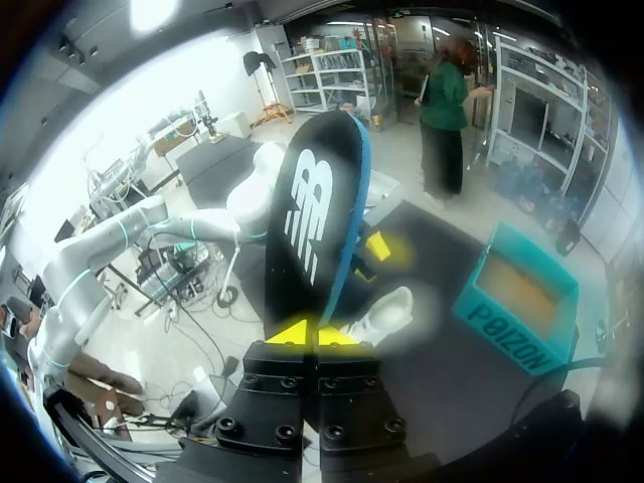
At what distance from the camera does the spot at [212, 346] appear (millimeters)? Somewhere near 1347 mm.
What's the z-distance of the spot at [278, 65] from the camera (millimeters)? 3540 mm from the camera.
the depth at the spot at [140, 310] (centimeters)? It's about 164.7 cm away.
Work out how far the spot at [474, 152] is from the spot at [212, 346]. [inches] Around 149.7 in, point to point.
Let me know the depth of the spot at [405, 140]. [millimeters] 2760 mm or so.
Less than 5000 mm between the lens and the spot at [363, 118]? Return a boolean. True
